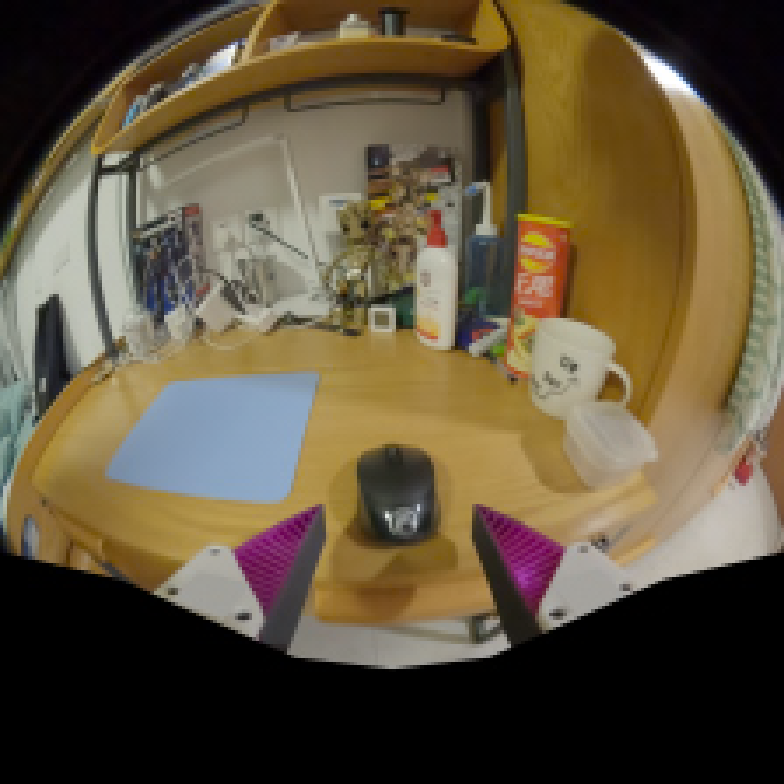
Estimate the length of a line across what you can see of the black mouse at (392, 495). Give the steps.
Actual span ≈ 4.9 cm
Endpoints: (362, 495), (435, 495)
Span in the image = 435 − 362 = 73 px
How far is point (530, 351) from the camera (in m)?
0.354
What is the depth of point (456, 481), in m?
0.246
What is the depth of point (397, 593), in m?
0.190
